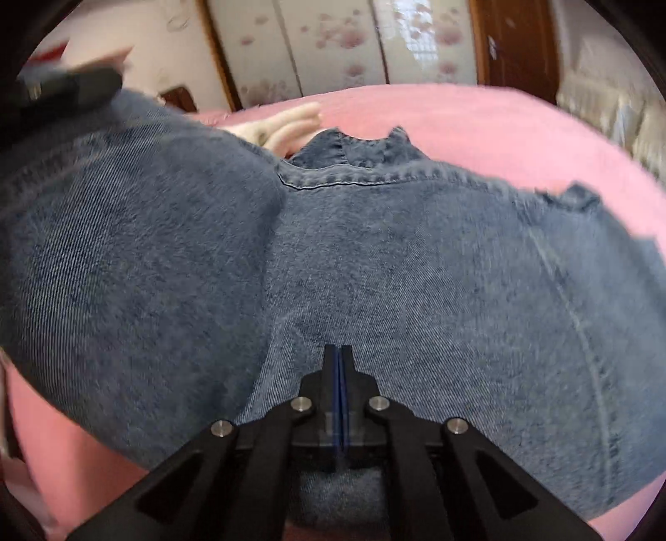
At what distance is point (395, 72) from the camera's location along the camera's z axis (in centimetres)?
136.3

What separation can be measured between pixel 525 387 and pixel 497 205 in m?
0.137

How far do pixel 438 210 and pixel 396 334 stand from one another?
0.317 feet

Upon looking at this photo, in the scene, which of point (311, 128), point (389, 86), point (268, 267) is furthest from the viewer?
point (389, 86)

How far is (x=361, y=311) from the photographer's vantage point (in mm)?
126

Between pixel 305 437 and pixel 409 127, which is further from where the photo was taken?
pixel 409 127

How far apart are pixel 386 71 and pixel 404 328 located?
6.816ft

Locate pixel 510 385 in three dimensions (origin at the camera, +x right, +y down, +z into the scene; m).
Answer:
(0.079, 0.045, 0.089)

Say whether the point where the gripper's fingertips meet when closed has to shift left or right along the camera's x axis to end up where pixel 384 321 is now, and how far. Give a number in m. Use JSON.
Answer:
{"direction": "right", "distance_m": 0.023}

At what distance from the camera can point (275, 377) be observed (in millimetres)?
111

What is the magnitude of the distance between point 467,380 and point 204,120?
1.558m

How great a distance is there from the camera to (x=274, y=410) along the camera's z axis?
0.073m

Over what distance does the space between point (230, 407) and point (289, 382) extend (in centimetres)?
3.0

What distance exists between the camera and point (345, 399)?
0.272 ft

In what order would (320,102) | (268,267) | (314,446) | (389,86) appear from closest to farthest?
(314,446)
(268,267)
(320,102)
(389,86)

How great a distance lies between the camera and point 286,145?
30.4 cm

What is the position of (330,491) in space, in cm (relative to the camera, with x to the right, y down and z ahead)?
(-0.1, 7.6, 7.3)

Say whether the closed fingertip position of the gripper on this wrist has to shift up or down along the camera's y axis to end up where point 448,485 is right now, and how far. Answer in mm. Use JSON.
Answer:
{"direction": "down", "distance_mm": 18}

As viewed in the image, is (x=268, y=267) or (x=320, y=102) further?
(x=320, y=102)

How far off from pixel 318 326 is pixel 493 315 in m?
0.090

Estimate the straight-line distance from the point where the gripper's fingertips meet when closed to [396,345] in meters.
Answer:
0.033

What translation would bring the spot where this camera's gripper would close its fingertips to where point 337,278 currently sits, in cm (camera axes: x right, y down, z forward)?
(0.1, -4.1, 0.9)

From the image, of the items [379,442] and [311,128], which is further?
[311,128]

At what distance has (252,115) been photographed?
1025mm

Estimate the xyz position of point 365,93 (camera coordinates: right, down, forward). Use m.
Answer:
(0.125, -0.779, 0.814)

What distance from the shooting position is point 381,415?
0.071 m

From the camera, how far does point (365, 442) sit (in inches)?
2.53
